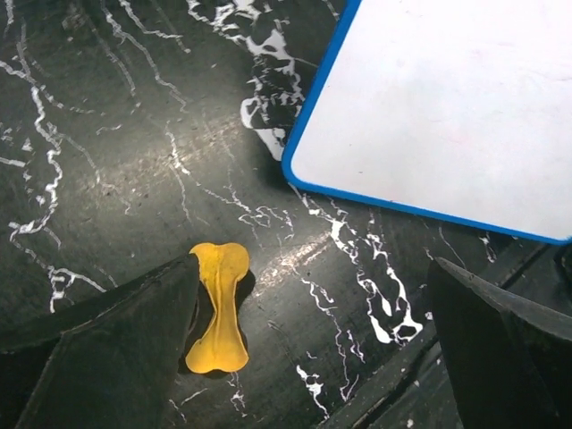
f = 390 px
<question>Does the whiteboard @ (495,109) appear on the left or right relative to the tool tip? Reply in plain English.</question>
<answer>The whiteboard @ (495,109) lies to the gripper's right.</answer>
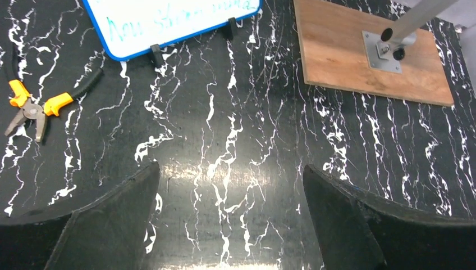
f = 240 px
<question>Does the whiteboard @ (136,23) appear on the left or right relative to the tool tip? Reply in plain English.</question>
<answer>The whiteboard @ (136,23) lies to the gripper's left.</answer>
